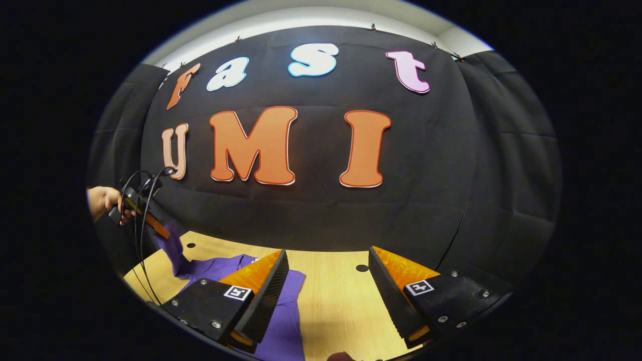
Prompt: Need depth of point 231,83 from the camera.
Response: approximately 0.440 meters

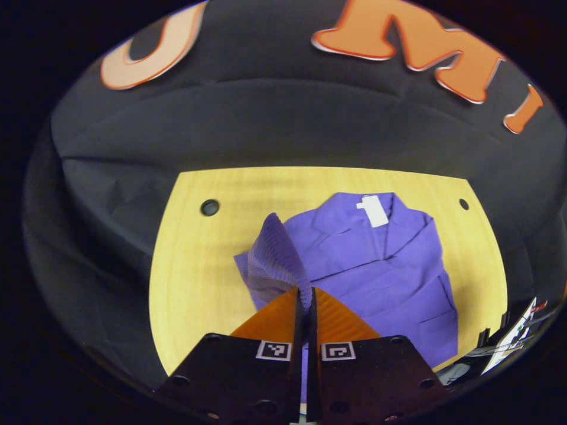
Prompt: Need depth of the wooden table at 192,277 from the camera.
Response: approximately 0.370 meters

